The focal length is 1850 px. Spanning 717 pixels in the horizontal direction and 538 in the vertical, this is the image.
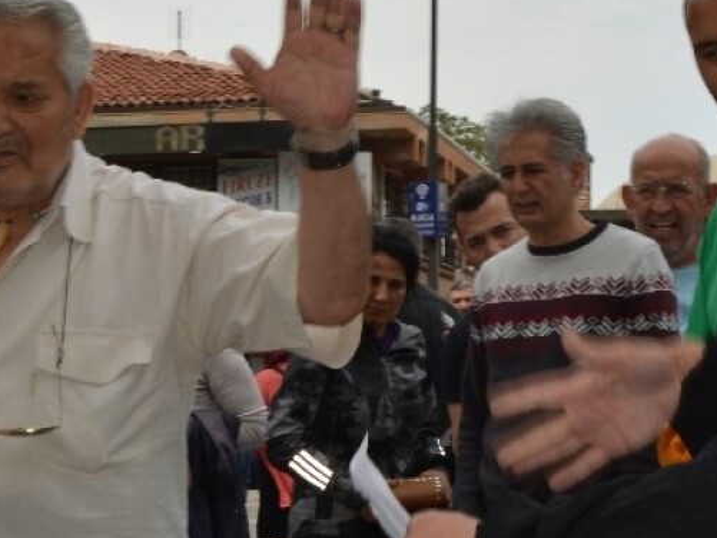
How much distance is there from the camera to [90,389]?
11.1ft

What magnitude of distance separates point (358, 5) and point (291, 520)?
3.53m

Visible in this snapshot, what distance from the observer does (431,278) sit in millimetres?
28819

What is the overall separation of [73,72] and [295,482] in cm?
286

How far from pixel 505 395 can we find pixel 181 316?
5.42 feet

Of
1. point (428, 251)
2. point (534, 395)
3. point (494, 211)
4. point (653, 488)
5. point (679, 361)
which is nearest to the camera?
point (653, 488)

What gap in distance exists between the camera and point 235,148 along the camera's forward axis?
4325cm

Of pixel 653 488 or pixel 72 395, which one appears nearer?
pixel 653 488

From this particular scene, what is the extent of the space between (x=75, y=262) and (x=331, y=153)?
57 centimetres

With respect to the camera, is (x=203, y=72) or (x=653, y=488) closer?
(x=653, y=488)

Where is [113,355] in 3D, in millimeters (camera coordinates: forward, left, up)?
(3407, 442, -157)

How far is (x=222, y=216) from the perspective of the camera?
354cm

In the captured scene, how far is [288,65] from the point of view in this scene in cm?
325

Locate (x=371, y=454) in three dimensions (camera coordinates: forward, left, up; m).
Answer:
(6.63, -0.05, -0.66)

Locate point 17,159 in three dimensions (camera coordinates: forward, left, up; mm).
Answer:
(3529, 638, 206)

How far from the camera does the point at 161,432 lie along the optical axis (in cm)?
346

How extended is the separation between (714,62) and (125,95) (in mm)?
44080

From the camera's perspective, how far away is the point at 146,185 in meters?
3.62

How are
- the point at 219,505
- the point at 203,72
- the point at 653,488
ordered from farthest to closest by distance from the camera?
1. the point at 203,72
2. the point at 219,505
3. the point at 653,488

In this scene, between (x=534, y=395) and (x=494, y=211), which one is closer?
(x=534, y=395)

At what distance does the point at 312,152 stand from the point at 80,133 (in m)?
0.70

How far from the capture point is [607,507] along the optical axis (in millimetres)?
1622

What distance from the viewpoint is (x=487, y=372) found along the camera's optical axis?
5924 millimetres
